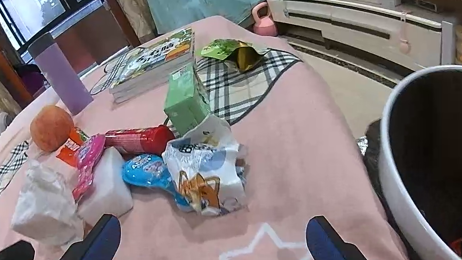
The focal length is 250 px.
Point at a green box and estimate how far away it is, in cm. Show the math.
Location: (187, 102)
Edges: (163, 107), (200, 94)
Apparent size = sqrt((200 - 163)^2 + (107 - 94)^2) = 39 px
Physical size: about 3.7 cm
Distance = focal length * physical size / apparent size = 250 * 3.7 / 39 = 23.7 cm
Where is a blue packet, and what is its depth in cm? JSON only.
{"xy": [147, 172], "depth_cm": 21.5}
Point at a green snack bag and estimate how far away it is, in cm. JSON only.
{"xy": [232, 50], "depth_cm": 28.4}
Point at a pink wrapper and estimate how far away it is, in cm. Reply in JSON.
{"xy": [87, 164], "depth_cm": 22.7}
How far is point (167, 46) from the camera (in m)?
0.446
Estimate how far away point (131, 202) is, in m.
0.213
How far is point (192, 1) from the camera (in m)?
1.377
